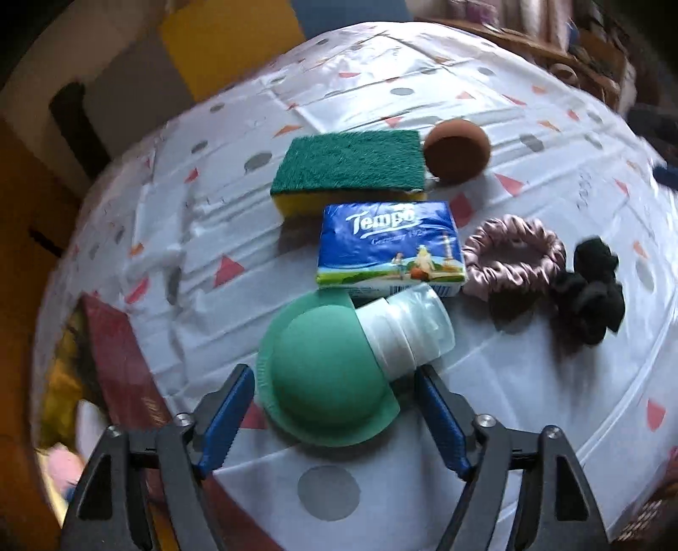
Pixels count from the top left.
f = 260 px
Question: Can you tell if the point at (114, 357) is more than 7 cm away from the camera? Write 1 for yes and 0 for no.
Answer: 1

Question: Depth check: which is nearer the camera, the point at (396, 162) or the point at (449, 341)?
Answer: point at (449, 341)

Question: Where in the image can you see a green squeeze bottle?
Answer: (328, 377)

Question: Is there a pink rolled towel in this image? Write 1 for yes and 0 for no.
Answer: 0

